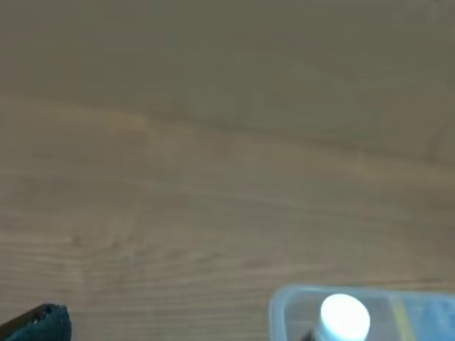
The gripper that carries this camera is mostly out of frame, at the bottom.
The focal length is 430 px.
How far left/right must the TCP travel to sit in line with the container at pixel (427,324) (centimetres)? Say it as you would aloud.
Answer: eleven centimetres right
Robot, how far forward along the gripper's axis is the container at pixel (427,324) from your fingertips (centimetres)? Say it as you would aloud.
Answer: sixteen centimetres
